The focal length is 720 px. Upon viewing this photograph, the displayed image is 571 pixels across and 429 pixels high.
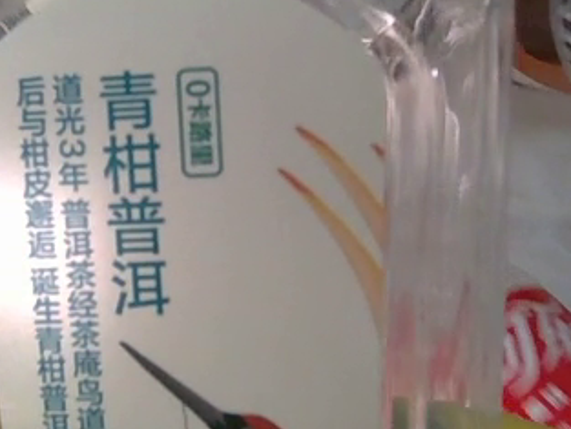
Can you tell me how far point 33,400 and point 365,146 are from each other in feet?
0.13

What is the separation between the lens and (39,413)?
0.222 feet

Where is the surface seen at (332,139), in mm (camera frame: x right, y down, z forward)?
(4, -7, 70)

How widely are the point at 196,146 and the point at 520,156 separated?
25.2cm

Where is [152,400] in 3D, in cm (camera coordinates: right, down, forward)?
(-1.3, 1.8, 7.0)

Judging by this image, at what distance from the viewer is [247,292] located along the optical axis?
0.231 feet

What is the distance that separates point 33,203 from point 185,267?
1.6 cm

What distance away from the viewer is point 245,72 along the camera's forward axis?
6.8 centimetres

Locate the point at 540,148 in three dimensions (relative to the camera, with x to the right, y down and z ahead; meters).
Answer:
(0.102, -0.027, 0.295)

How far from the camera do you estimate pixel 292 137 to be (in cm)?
6.9

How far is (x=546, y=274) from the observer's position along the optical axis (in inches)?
10.76

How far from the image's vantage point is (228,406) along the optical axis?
0.07 m

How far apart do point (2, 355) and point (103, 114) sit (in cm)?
2.5

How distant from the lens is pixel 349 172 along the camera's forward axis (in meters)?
0.07

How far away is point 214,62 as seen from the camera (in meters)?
0.07

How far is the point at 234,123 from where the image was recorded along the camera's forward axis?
0.07m

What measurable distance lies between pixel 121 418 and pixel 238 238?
0.068 ft

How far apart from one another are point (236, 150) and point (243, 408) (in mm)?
25
